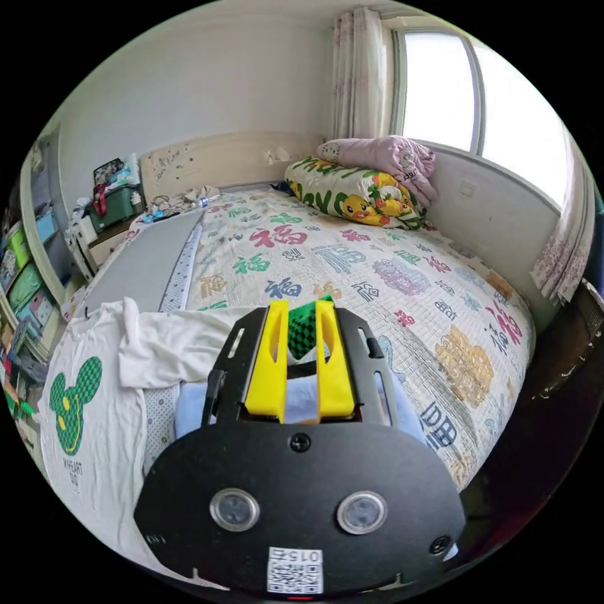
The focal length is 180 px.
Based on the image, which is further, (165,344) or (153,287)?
(153,287)

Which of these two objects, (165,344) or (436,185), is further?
(436,185)

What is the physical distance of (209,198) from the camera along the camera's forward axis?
1386 millimetres

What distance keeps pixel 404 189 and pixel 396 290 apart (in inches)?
35.01

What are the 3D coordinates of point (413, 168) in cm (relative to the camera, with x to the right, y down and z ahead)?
(70.7, -85.0, 78.3)

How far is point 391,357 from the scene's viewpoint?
36.1 centimetres

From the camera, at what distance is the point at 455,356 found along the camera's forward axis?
348 mm

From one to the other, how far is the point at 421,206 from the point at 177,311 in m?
1.670

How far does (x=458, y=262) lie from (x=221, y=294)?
1185 mm

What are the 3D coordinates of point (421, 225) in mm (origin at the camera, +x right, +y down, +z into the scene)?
(888, -583, 1061)

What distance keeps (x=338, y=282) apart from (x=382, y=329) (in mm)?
210

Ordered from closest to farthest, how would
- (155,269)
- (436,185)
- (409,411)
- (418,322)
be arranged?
(409,411), (418,322), (155,269), (436,185)

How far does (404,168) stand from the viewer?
2.586 ft

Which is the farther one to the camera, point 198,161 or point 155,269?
point 198,161

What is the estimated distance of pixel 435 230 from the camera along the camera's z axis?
1.105 metres

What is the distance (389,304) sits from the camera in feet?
1.590

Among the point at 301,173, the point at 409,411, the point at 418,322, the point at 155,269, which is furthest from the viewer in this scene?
the point at 301,173

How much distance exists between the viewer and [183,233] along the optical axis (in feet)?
2.820

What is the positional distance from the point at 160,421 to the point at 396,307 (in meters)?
0.636

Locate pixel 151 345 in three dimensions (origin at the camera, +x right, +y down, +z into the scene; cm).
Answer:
(-37.5, 10.3, 34.3)

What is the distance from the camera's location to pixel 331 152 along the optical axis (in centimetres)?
114.1

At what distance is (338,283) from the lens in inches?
21.53

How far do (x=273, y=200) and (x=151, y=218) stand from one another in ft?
3.829
